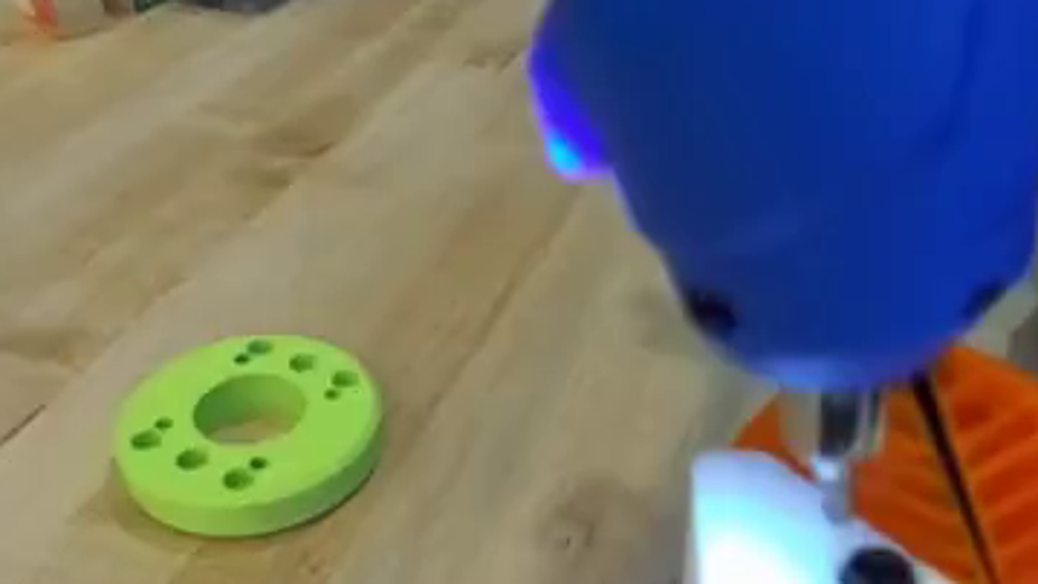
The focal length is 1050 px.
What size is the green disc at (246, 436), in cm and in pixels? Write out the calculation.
Real span ~ 8.7 cm
Endpoints: (114, 436), (380, 436)
Span in the image = 380 - 114 = 266 px
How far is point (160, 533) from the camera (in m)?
0.347
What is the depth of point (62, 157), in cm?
52.8
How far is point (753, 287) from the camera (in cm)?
9.1
